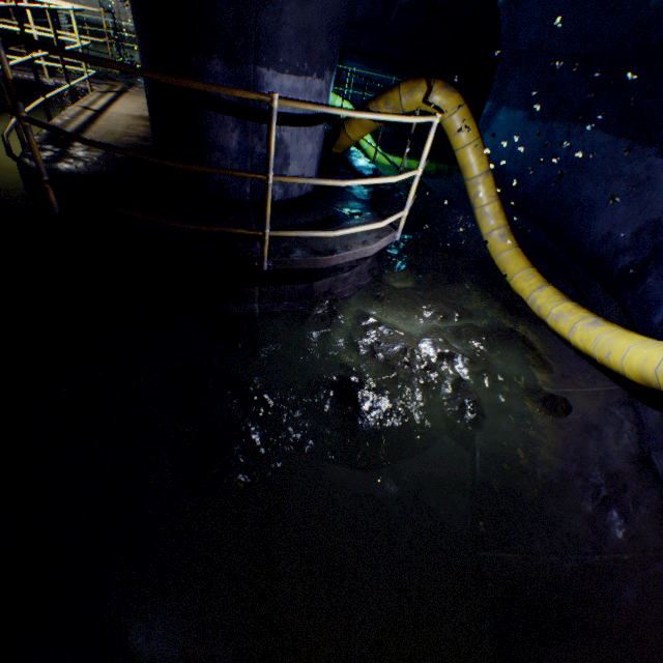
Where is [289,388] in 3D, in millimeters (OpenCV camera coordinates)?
(-392, 537, 3098)

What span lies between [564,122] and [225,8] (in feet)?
20.2

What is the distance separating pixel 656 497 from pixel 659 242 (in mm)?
3260

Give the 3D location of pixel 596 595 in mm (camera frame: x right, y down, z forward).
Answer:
(1715, 1709, 2148)

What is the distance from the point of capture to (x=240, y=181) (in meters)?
3.84

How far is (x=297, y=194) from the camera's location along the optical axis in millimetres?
4355

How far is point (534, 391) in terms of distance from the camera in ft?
11.5

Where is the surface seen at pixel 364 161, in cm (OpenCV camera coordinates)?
(65, -337, 656)

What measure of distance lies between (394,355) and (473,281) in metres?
2.62

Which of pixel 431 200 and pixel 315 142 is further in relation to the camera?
pixel 431 200

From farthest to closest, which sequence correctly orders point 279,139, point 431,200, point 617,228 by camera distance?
point 431,200 > point 617,228 > point 279,139

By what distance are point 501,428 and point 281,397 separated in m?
2.10

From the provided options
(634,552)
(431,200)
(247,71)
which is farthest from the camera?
(431,200)

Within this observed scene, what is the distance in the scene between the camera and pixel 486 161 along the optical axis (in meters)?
5.01

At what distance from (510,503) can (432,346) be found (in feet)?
5.22

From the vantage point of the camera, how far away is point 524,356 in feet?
13.1

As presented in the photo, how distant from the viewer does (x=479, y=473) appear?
2750 mm

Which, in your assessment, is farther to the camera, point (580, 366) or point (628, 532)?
point (580, 366)

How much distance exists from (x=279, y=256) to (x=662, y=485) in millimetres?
3634

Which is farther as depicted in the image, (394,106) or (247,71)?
(394,106)

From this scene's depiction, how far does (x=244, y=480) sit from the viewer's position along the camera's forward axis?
95.9 inches

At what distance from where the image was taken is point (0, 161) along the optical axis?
580 cm

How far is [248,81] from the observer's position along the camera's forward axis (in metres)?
3.23
